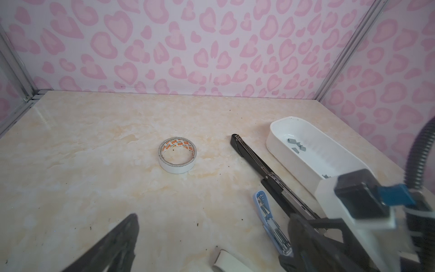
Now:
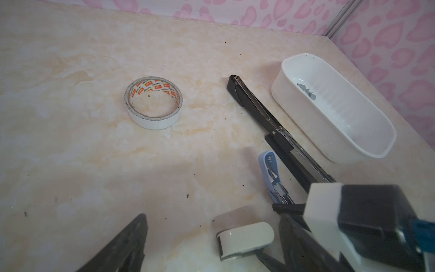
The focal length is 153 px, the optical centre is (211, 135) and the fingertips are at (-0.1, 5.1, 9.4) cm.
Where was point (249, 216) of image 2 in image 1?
[246, 246]
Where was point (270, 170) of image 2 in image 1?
[263, 207]
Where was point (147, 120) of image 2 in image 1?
[171, 166]
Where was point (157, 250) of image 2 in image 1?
[172, 265]
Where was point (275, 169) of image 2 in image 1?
[267, 206]
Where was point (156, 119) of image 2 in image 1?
[178, 166]
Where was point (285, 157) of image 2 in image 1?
[278, 198]
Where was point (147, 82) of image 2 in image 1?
[173, 140]
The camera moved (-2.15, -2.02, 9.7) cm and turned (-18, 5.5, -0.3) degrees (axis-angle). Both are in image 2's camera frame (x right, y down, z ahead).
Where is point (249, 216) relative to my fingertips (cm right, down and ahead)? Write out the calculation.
Match in image 1: (246, 246)
Lens distortion: small, but non-square pixels can throw off triangulation
Depth by eye ≈ 22.3 cm
Right of the camera ≈ 5.5 cm
Down from the camera ≈ 11.1 cm
From the fingertips = (right, down, depth) − fingertips = (5.5, 11.1, 22.3) − (-0.1, 5.1, 9.4) = (5.6, 6.0, 12.9) cm
Between the fingers? no
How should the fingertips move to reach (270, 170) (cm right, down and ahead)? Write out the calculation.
Match in image 1: (263, 207)
Lens distortion: small
Corrected for the turn = (263, 207) rotated by (18, -5.5, 0.3) degrees = (243, 153)
Parallax in x = 243 − 270 = -27 px
Pixels from centre = 243 − 211 = 32 px
Depth = (focal length × move right − pixels from centre × move ahead) / parallax = (153 × (-2.15) − 32 × 9.7) / (-27) = (-328.95 − 310.4) / (-27) = -639.35 / (-27) = 23.7 cm
Right of the camera ≈ 9.1 cm
Down from the camera ≈ 5.1 cm
From the fingertips = (right, down, depth) − fingertips = (9.1, 5.1, 23.7) − (-0.1, 5.1, 9.4) = (9.2, 0.0, 14.3) cm
Between the fingers? no
